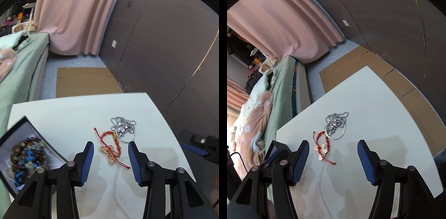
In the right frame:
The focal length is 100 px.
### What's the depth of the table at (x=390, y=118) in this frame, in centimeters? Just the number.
18.8

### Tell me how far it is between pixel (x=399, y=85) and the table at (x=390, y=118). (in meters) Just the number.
0.628

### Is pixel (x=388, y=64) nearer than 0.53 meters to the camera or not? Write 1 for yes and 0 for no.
0

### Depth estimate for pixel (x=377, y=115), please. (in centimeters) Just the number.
20.6

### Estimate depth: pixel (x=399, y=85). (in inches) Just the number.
26.0

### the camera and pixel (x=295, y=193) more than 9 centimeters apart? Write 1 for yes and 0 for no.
1

